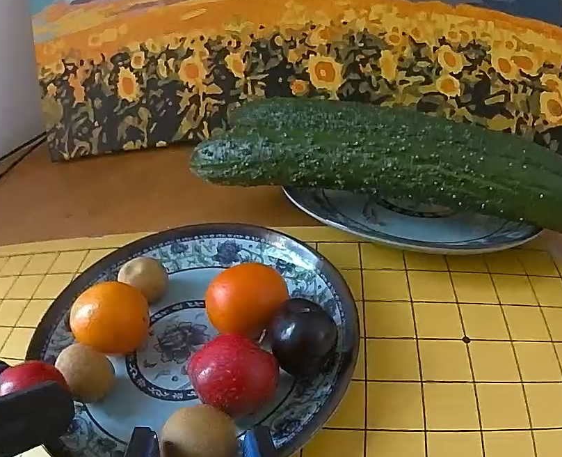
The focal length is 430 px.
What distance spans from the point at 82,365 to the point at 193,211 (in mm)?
153

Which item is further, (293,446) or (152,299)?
(152,299)

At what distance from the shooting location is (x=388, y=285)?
0.685 ft

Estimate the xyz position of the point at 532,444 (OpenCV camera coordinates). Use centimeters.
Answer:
(10.4, 7.5, 13.3)

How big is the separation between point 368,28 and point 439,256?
203 mm

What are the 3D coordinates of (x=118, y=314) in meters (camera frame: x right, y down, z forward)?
(-0.067, 0.034, 0.166)

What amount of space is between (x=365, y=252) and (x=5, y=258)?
245mm

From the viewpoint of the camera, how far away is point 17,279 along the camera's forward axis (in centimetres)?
24.2

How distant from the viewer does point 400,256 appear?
226mm

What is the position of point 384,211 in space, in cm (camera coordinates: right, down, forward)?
(6.2, -1.2, 25.2)

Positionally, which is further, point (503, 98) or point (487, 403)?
point (503, 98)

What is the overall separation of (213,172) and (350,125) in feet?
0.273

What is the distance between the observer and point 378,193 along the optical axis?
0.735 ft

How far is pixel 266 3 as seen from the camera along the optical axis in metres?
0.329

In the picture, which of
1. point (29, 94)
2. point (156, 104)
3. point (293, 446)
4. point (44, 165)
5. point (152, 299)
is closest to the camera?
point (293, 446)

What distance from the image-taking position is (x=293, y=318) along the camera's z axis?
153 mm

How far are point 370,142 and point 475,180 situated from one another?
56 mm

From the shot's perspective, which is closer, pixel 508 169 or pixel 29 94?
pixel 508 169

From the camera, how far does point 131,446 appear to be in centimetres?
9.3

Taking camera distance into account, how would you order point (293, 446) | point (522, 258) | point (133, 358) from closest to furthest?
point (293, 446)
point (133, 358)
point (522, 258)

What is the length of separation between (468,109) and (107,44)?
0.319m

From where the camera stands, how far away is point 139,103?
1.210ft

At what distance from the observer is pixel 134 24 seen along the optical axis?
13.69 inches
